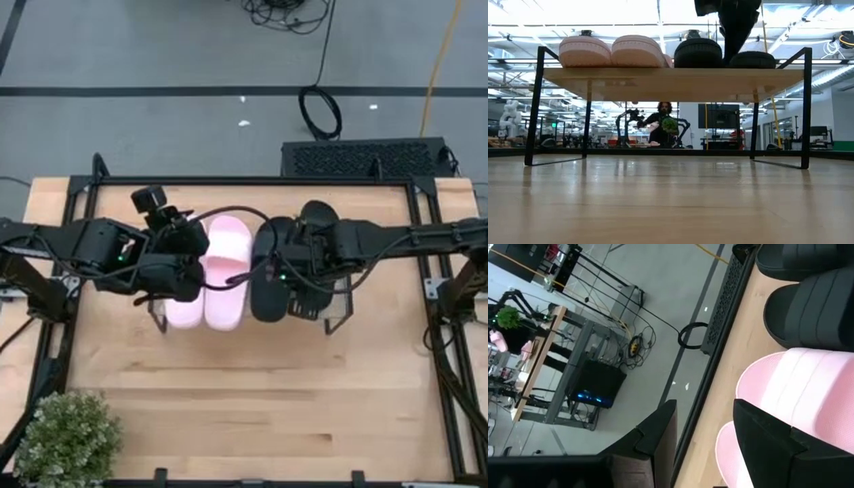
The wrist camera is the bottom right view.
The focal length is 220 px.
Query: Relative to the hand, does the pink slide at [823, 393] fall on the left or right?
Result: right
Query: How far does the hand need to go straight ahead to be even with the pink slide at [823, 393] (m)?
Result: approx. 0.083 m
